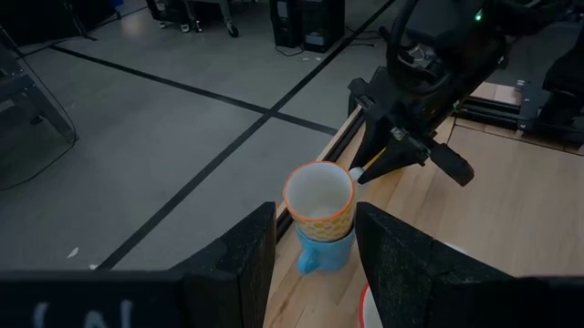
What is the direct line distance between the blue mug at [321, 252] and pixel [390, 233]?
~33.6 cm.
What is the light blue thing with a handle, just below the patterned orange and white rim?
It looks like a light blue mug, with an orange and white cup stacked on or in it.
From where the camera sits, does pixel [238, 45] lie nearer than the blue mug at [321, 252]? Answer yes or no.
No.
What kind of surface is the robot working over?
It is a light brown wooden tabletop, with a grey floor beyond its edge.
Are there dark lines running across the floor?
Yes, dark lines that cross.
